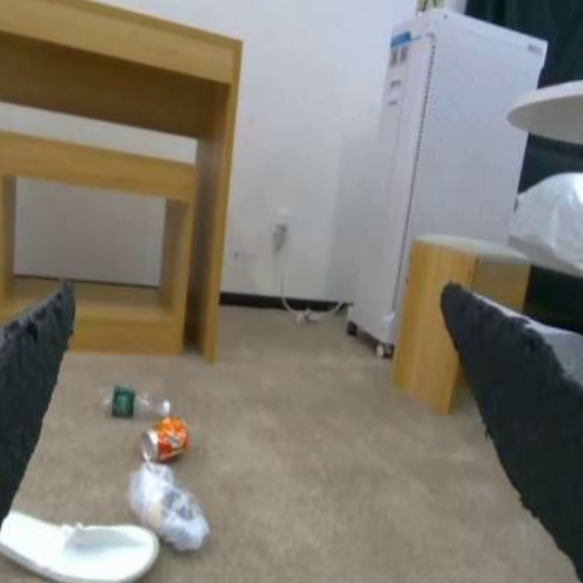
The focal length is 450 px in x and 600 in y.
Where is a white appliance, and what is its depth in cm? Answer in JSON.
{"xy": [447, 155], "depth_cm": 175.7}
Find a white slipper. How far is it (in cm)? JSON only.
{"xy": [94, 557], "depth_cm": 67.4}
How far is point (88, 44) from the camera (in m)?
1.275
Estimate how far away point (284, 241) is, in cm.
224.2
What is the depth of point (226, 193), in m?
1.439
